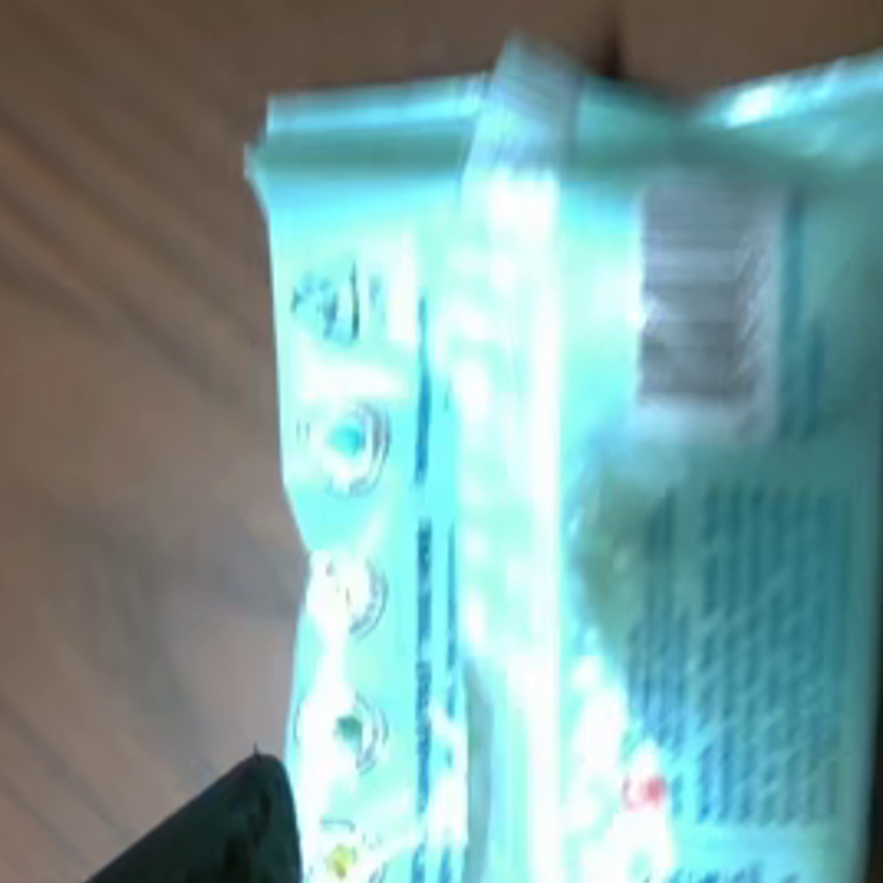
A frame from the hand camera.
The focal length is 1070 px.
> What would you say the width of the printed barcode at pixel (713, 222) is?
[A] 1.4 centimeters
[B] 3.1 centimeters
A
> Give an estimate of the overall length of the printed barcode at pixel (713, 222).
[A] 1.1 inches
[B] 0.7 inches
A
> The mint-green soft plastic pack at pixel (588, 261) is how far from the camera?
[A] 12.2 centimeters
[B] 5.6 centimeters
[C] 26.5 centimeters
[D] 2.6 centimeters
A
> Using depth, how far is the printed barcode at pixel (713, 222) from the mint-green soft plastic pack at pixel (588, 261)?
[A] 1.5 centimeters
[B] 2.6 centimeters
A
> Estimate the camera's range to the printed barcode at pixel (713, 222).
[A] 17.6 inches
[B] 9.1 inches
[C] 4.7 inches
C
